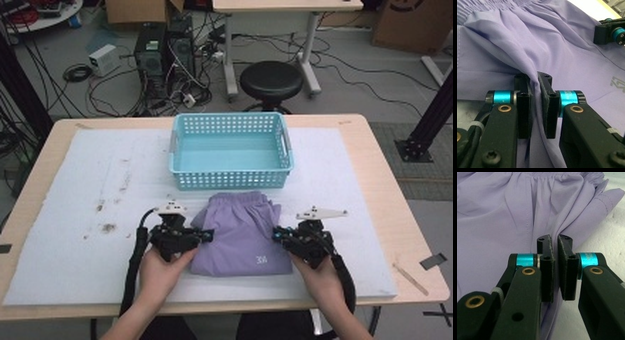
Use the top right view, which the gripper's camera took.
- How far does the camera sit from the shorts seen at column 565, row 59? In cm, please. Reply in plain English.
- Seen from the camera, the shorts seen at column 565, row 59 lies at a depth of 17.0 cm.
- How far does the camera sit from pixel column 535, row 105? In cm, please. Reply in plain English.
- Seen from the camera, pixel column 535, row 105 lies at a depth of 9.0 cm.
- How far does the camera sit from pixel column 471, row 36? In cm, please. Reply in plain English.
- Seen from the camera, pixel column 471, row 36 lies at a depth of 9.0 cm.
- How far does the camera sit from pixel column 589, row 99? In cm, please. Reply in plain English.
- Seen from the camera, pixel column 589, row 99 lies at a depth of 16.2 cm.
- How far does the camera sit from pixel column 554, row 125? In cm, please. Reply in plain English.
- Seen from the camera, pixel column 554, row 125 lies at a depth of 8.5 cm.
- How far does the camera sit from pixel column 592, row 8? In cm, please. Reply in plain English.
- Seen from the camera, pixel column 592, row 8 lies at a depth of 35.0 cm.
